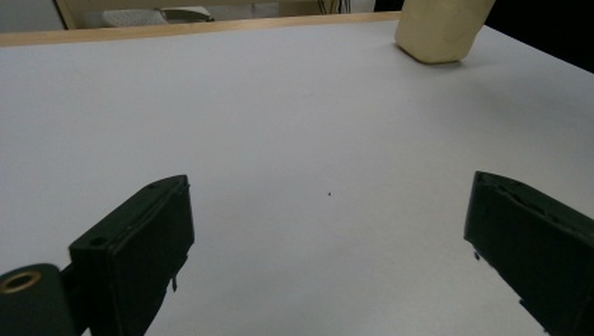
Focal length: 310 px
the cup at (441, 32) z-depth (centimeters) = 35.7
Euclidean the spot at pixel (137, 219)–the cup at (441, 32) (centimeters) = 39.5
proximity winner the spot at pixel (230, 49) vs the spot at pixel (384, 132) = spot at pixel (384, 132)
